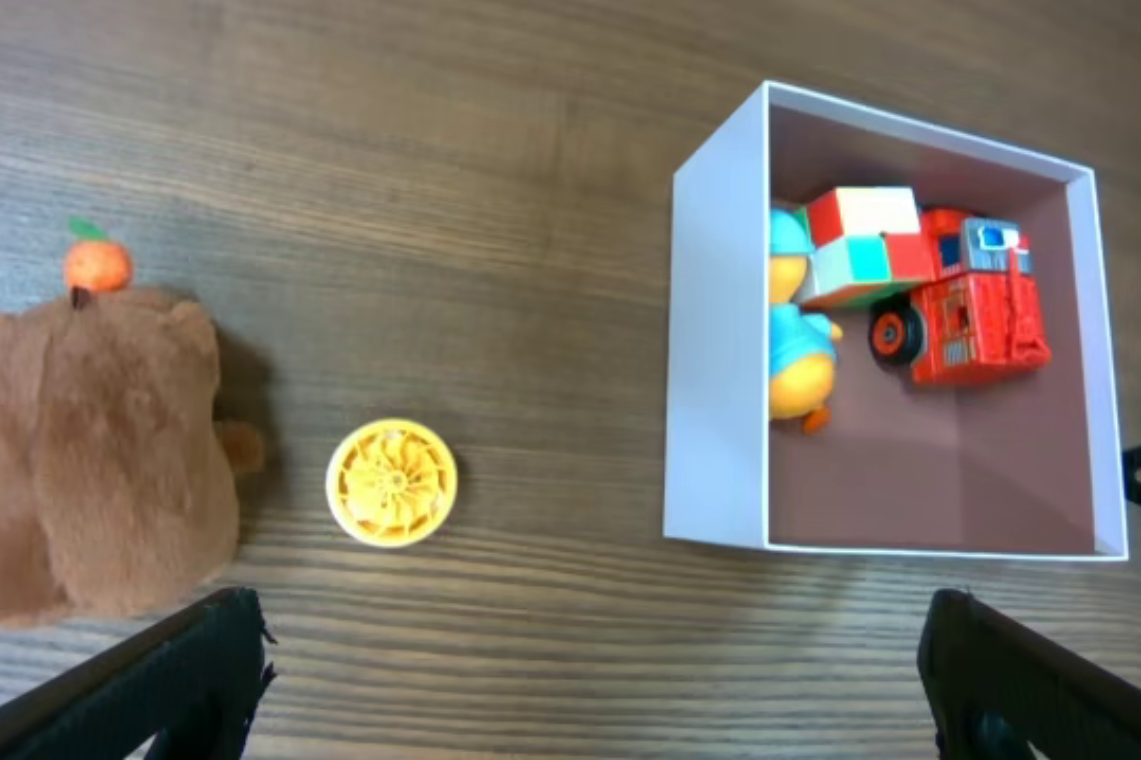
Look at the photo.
If you guide a person facing the camera toward the yellow disc by clock directions, with 12 straight ahead, is it closer to 9 o'clock or 3 o'clock?
Answer:
3 o'clock
To reach the plush starting at the yellow disc, which would be the wrong way to move in the image, left or right?
Answer:
Right
In image pixels, stepping by dx = x of the plush minus x of the red toy moves you which way, left or right?
Answer:
Left
Of the red toy and the plush, is the plush the one that isn't nearer the camera?
Answer:
No
If a hook dragged the red toy horizontally until it lined up with the picture's centre, would it move right or left?
Answer:
Left
Discarding the one that sits higher in the picture, which of the plush or the red toy is kept?
Answer:
The plush
